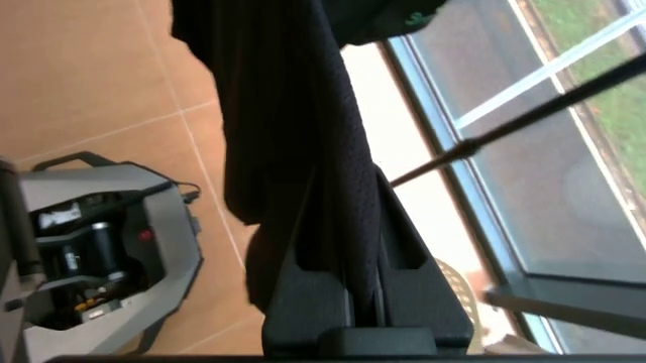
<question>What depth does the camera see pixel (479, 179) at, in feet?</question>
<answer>4.8</answer>
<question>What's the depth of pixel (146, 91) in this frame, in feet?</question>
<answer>4.2</answer>
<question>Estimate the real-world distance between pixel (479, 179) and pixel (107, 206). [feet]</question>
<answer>4.8</answer>
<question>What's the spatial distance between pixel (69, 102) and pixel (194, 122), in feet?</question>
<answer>1.5</answer>
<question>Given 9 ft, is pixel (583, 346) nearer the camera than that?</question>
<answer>Yes.</answer>
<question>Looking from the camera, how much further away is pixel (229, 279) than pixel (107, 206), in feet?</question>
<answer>1.0</answer>
